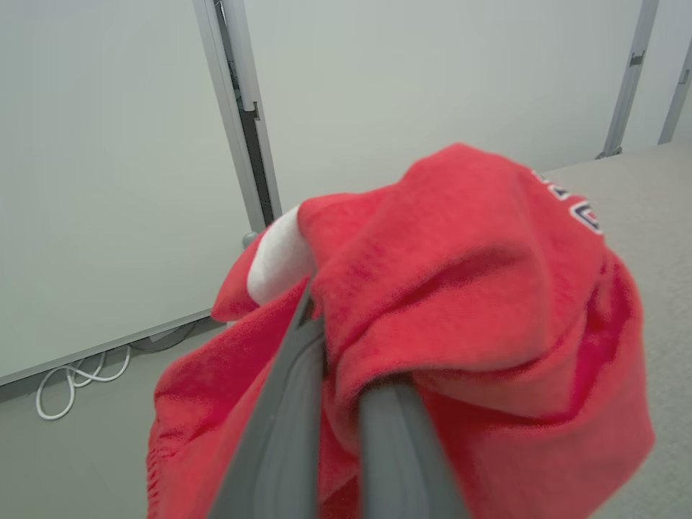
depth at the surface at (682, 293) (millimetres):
312
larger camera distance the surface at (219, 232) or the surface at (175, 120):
surface at (219, 232)
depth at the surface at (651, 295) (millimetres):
313
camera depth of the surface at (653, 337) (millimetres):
276
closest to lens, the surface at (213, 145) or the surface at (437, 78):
surface at (213, 145)
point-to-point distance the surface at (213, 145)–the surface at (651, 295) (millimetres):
672
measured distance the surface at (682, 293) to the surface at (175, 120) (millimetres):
728
